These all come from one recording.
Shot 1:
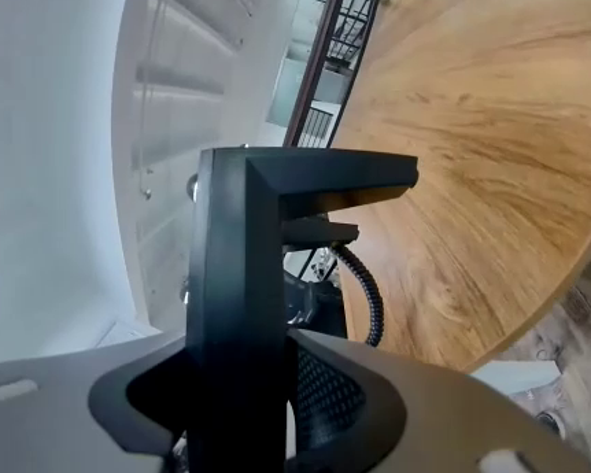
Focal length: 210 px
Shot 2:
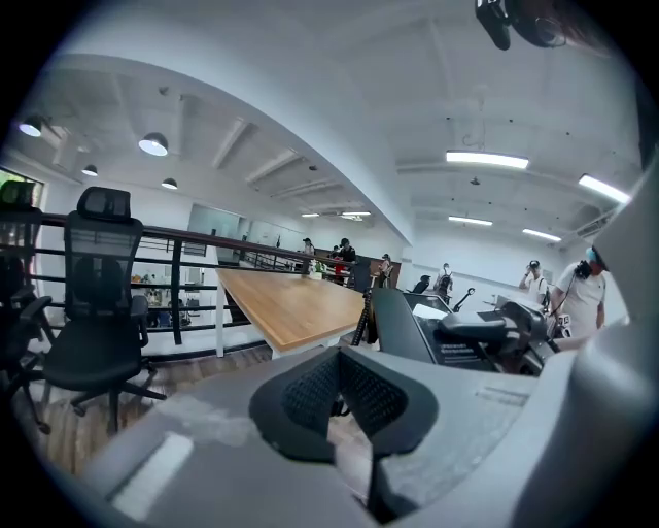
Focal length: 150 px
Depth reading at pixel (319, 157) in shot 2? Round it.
The distance between the lens and pixel (319, 157) in shot 2 is 172 centimeters.
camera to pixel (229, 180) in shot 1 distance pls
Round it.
From the lens, pixel (229, 180) in shot 1 is about 10 centimeters away.
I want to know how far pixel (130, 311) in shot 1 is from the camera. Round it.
Along the camera's viewing axis, pixel (130, 311) in shot 1 is 218 centimeters out.
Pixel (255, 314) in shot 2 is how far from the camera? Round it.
The estimated depth of pixel (255, 314) in shot 2 from the camera is 52 centimeters.
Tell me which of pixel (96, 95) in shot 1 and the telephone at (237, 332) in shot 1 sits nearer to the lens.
Weighing pixel (96, 95) in shot 1 against the telephone at (237, 332) in shot 1 for camera distance, the nearer is the telephone at (237, 332) in shot 1.
